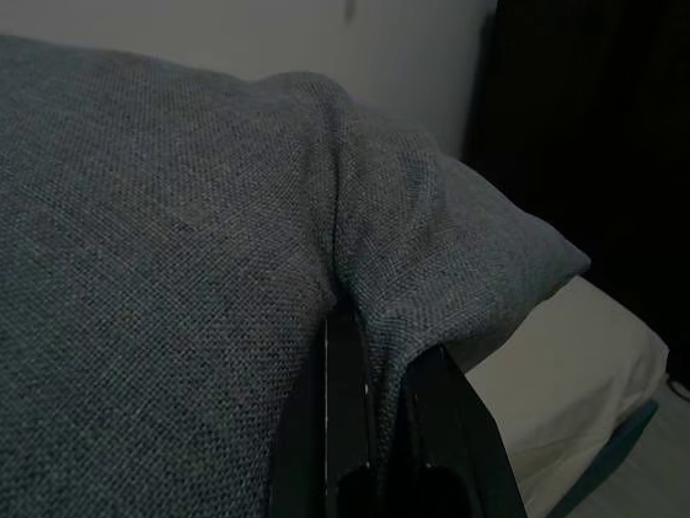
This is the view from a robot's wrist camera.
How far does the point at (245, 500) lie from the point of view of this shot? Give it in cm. Around 7.2 centimetres
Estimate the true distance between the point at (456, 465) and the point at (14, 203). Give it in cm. Around 8.7 centimetres
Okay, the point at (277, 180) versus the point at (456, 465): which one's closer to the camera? The point at (456, 465)
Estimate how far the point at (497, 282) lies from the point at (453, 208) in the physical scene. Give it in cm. Around 2.6 centimetres
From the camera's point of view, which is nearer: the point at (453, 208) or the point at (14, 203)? The point at (14, 203)
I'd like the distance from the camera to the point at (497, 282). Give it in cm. Around 10.2 centimetres
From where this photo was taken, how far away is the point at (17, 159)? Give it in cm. Around 9.6 centimetres
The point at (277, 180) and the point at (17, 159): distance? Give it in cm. Around 5.2 centimetres
